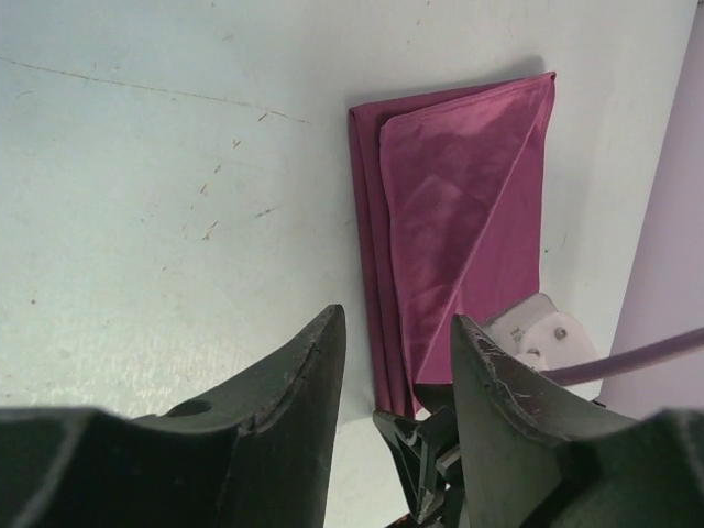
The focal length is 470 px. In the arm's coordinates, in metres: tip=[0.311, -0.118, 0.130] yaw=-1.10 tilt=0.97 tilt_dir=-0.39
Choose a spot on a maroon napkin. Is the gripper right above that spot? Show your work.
Maroon napkin: pixel (448, 145)
Going straight down, the gripper lands at: (208, 252)
Error right in the image ≈ 0.183 m
Error up in the image ≈ 0.039 m
Image right, in the arm's axes = (cos(yaw), sin(yaw)) = (cos(-1.10), sin(-1.10)) = (0.454, -0.891)
Image up, in the arm's axes = (-sin(yaw), cos(yaw)) = (0.891, 0.454)
Move = error right × image right + error up × image up = 0.183 × (0.454, -0.891) + 0.039 × (0.891, 0.454) = (0.118, -0.145) m
New position = tip + move = (0.311, -0.118) + (0.118, -0.145) = (0.429, -0.263) m
Length of the move = √(0.118² + (-0.145)²) = 0.187 m
Lined up (within 0.02 m)? 0.187 ≥ 0.02, so no
